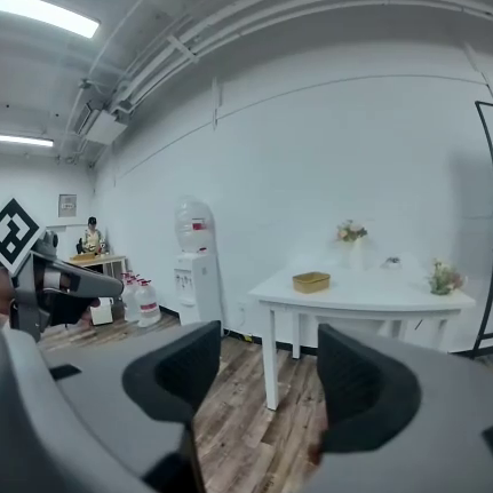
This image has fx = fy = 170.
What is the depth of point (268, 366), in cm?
72.3
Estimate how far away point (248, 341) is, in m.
1.467
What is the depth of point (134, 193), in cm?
211.0
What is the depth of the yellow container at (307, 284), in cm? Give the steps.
True size ~ 15.4 cm
Edges: (294, 286), (329, 279)
Size in the image = sqrt((329 - 294)**2 + (286 - 279)**2) = 36 px
Depth = focal length * true size / size in the image = 170 * 15.4 / 36 = 72.7 cm
